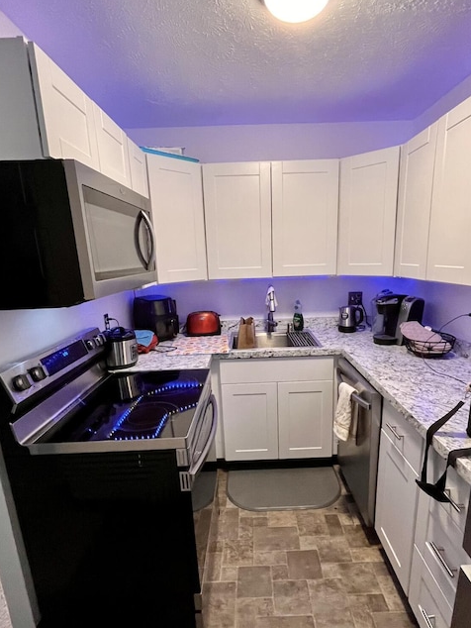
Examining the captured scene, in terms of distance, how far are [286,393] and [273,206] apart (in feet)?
4.40

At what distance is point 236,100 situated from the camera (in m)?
2.23

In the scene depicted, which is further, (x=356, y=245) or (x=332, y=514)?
(x=356, y=245)

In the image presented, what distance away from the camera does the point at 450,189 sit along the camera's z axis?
5.28 feet

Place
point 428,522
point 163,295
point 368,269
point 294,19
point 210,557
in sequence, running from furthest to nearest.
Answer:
point 163,295, point 368,269, point 210,557, point 294,19, point 428,522

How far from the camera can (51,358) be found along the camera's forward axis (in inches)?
55.2

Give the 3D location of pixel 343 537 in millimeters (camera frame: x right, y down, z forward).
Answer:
(610, 1258, 1717)

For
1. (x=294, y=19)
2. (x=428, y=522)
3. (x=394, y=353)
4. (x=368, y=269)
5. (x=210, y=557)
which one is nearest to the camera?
(x=428, y=522)

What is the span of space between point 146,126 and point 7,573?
2.79 meters

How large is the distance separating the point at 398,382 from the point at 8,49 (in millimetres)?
1874

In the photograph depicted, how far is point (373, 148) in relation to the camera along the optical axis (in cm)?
263

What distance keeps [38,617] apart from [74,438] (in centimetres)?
83

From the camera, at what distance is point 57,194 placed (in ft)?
3.48

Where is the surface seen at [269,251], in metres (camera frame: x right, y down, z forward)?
(0.26, -0.45, 2.47)

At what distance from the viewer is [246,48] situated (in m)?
1.67

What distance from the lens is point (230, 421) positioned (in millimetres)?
2263

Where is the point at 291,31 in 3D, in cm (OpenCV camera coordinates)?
(25, -124, 154)

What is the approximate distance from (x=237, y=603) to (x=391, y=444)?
1.02 metres

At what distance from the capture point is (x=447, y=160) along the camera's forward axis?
1.63 metres

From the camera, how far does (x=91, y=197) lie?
1.16 metres

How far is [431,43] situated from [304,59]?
1.98ft

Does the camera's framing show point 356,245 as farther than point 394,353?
Yes

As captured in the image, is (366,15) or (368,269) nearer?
(366,15)
